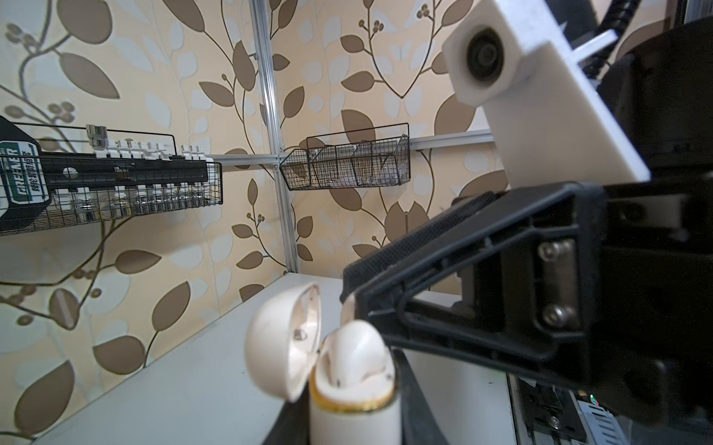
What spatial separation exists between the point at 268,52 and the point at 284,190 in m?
0.449

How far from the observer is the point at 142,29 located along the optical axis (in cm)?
55.6

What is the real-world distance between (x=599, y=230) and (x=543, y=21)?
0.232ft

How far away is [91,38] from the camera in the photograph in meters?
0.483

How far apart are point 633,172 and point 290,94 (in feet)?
3.088

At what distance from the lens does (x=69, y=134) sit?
0.452 m

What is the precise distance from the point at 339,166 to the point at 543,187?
0.734 m

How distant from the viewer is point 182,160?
47.7 centimetres

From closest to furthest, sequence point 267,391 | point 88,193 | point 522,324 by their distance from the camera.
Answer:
point 267,391 → point 522,324 → point 88,193

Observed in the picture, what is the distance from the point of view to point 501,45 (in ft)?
0.303

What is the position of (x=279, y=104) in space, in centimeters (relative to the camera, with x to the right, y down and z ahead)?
(-27.7, -39.9, 90.1)

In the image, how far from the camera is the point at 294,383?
64mm

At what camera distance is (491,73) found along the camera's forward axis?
0.101 m

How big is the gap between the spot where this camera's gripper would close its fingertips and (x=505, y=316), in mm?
63

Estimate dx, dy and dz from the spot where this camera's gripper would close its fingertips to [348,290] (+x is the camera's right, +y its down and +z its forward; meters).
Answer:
(-0.002, -0.026, 0.002)

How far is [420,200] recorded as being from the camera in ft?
2.522

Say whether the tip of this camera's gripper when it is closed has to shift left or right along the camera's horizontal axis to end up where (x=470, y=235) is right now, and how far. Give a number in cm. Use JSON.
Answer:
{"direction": "right", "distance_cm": 3.8}

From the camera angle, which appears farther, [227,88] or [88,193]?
[227,88]

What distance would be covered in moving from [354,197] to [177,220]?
50.9cm

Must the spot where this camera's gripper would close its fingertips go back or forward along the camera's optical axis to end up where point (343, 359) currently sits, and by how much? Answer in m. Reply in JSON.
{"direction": "back", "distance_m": 0.032}

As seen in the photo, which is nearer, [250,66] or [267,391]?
[267,391]

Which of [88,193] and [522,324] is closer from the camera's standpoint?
[522,324]

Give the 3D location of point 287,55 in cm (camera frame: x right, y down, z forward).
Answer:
(-23.3, -53.5, 84.9)

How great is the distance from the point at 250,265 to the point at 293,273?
0.662 ft

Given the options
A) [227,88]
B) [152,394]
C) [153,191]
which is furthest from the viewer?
[227,88]

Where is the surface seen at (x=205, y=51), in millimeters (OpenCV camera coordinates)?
(-418, -444, 690)

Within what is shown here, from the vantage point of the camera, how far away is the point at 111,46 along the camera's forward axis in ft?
1.673
